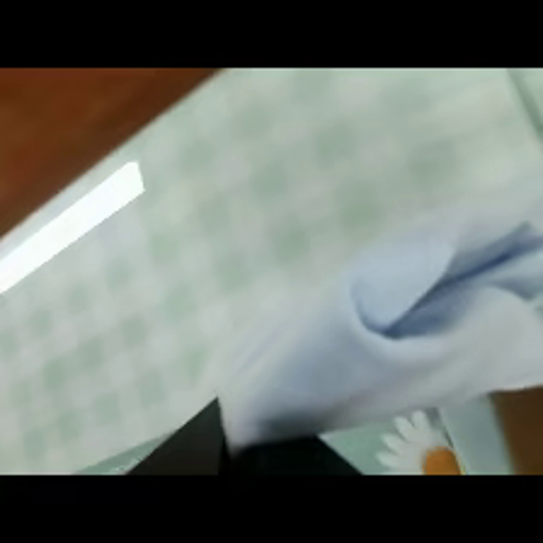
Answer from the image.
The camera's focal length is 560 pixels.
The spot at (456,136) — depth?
52.5 cm
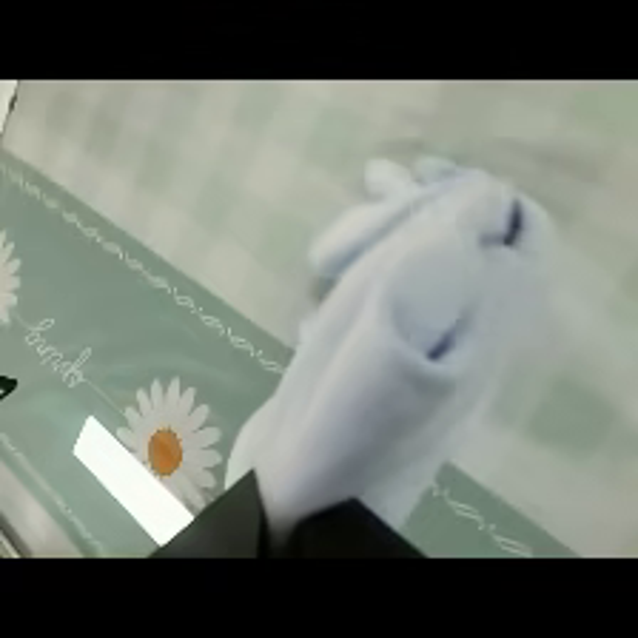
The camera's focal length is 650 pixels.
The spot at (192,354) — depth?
54.1 cm
